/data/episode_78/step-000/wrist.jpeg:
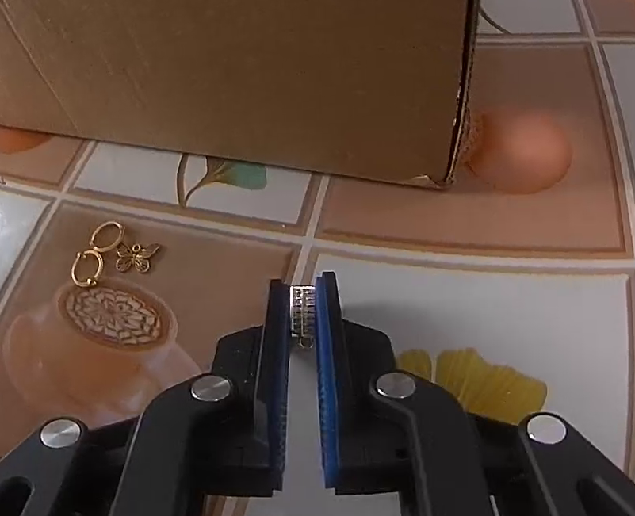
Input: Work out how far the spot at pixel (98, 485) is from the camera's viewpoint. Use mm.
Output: Approx. 70 mm.
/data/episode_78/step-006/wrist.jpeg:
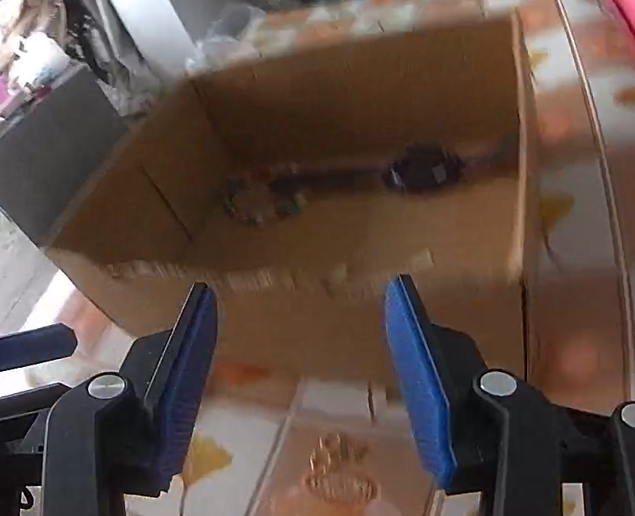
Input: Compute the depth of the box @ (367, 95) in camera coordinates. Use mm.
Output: Approx. 366 mm.
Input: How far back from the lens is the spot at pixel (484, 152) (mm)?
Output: Approx. 351 mm.
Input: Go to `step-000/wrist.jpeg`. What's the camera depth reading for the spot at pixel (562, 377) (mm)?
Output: Approx. 110 mm.
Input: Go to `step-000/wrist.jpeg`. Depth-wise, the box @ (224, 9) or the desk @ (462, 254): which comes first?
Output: The box.
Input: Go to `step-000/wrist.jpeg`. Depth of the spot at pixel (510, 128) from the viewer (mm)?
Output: Approx. 149 mm.
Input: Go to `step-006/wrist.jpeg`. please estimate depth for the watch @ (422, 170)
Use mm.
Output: Approx. 355 mm.
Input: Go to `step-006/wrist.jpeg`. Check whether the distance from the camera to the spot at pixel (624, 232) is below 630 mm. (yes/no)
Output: Yes.
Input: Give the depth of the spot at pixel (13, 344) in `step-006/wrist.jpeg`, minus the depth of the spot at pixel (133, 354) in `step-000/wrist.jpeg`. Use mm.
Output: 74 mm.
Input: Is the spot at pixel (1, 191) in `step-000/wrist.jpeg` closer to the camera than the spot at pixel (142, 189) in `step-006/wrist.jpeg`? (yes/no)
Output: Yes.
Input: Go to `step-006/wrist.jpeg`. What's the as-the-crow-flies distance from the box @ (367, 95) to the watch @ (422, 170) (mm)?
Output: Approx. 74 mm.
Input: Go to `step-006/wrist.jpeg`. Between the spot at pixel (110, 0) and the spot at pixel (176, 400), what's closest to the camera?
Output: The spot at pixel (176, 400).
